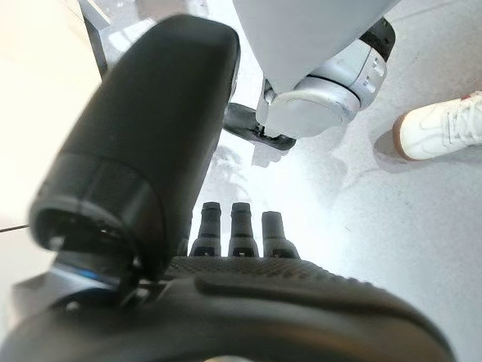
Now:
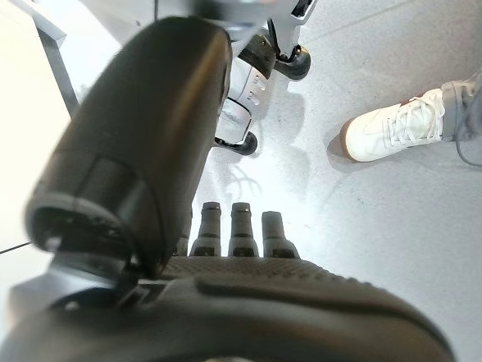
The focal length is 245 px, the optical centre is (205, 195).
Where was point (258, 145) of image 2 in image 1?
[297, 141]
